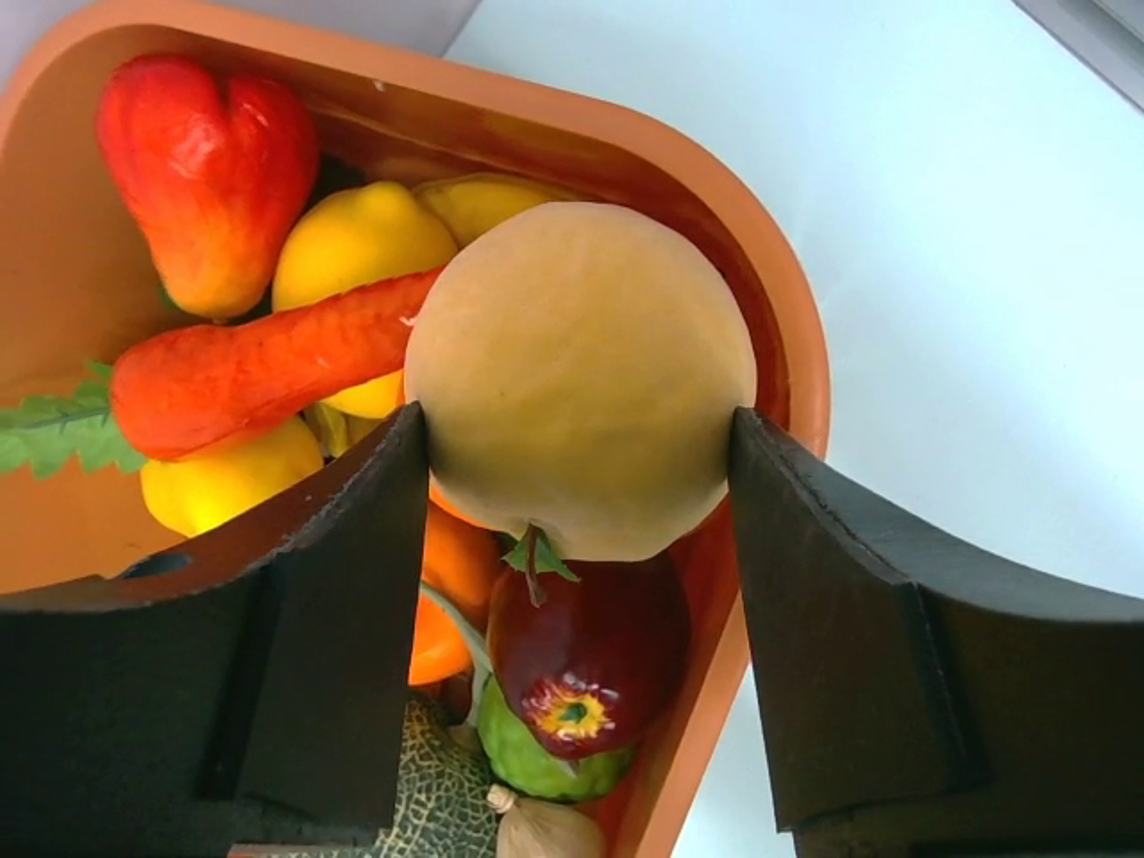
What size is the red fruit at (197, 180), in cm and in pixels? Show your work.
Physical size ≈ 6.9 cm
Edge pixels: (169, 294), (221, 84)
Size in pixels = √((221 - 169)² + (294 - 84)²) = 216 px
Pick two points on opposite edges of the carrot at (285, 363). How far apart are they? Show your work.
Physical size ≈ 2.8 cm
Edge pixels: (270, 316), (300, 409)
Size in pixels = √((300 - 270)² + (409 - 316)²) = 98 px
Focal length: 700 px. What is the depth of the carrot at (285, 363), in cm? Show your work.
Distance from the camera = focal length · physical size / size in pixels = 700 · 2.8 / 98 = 20.0 cm
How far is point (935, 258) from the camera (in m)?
0.285
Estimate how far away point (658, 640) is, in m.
0.224
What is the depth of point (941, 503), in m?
0.292
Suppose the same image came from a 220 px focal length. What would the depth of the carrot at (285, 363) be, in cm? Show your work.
Distance from the camera = focal length · physical size / size in pixels = 220 · 2.8 / 98 = 6.3 cm
